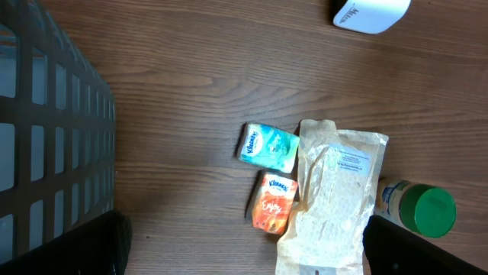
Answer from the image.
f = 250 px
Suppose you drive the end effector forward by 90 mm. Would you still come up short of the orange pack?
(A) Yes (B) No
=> A
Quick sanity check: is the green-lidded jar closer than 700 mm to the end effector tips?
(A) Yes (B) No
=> A
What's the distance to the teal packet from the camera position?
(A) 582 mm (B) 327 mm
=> B
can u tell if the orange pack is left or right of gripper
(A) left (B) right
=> B
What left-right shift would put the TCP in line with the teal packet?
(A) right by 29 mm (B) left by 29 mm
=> A
